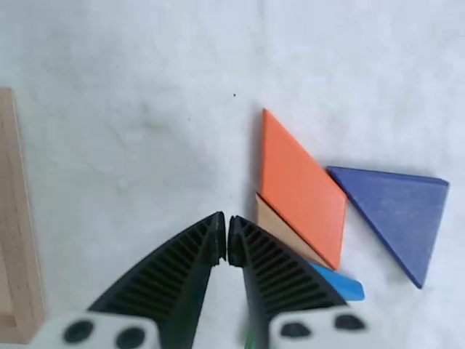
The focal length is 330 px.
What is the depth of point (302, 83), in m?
0.127
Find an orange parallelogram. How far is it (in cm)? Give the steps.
Pixel: (302, 186)
Opposite edges: (276, 211), (322, 168)
Apparent size = sqrt((322 - 276)^2 + (211 - 168)^2) = 63 px
Actual size ≈ 2.5 cm
Depth = focal length * actual size / apparent size = 330 * 2.5 / 63 = 13.1 cm
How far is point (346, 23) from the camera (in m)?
0.120
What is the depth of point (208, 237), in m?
0.108
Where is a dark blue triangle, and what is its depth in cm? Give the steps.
Pixel: (396, 211)
Opposite edges: (372, 229), (437, 178)
Apparent size = sqrt((437 - 372)^2 + (229 - 178)^2) = 83 px
Actual size ≈ 3.2 cm
Depth = focal length * actual size / apparent size = 330 * 3.2 / 83 = 12.7 cm
